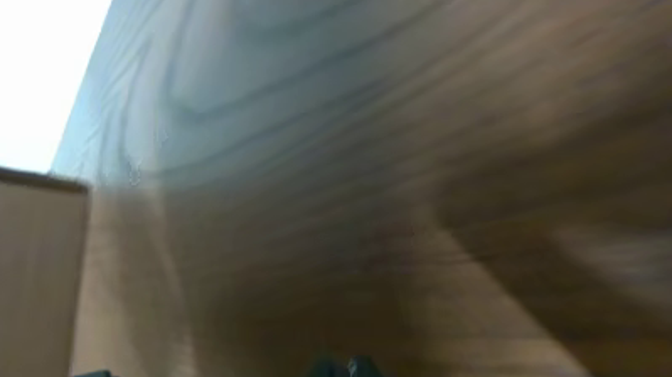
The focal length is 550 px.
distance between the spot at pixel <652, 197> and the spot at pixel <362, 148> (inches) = 3
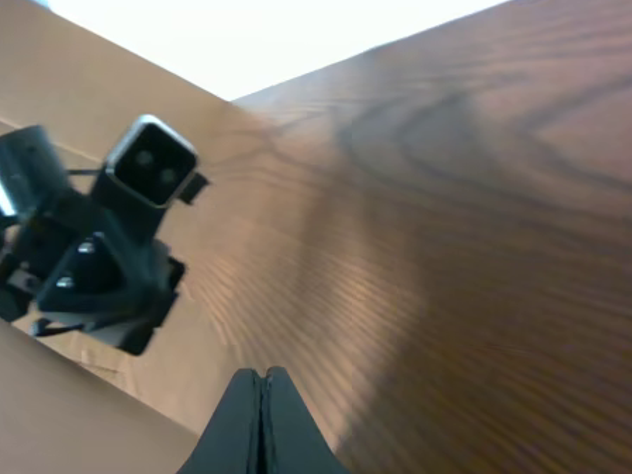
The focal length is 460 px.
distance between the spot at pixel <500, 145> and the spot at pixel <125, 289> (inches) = 9
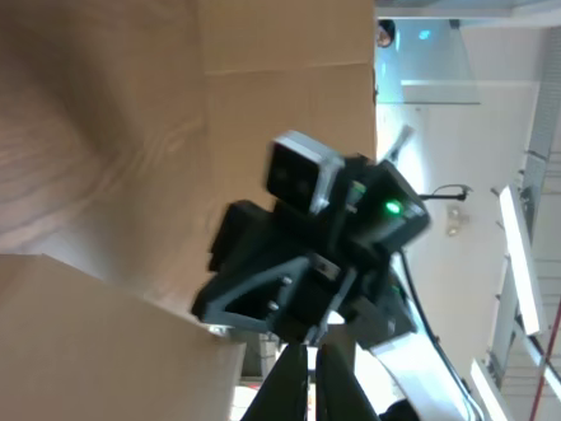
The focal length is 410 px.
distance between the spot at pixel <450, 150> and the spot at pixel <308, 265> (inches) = 146
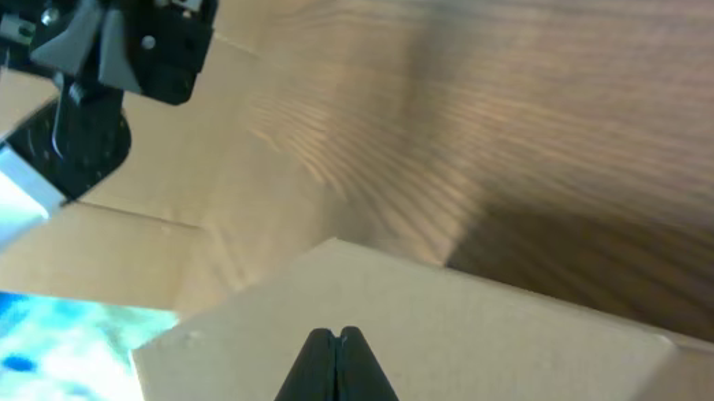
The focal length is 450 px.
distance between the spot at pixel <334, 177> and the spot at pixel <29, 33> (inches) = 13
